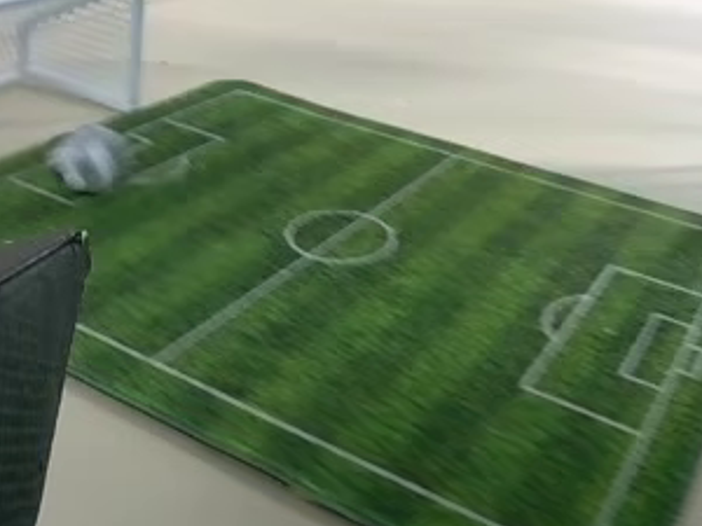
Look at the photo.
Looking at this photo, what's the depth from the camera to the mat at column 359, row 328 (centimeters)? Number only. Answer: 23.4
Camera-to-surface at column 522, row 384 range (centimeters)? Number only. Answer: 21.9
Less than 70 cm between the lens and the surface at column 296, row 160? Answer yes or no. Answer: yes
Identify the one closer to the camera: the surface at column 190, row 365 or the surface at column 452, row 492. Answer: surface at column 452, row 492
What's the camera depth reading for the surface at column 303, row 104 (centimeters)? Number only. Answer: 38.1
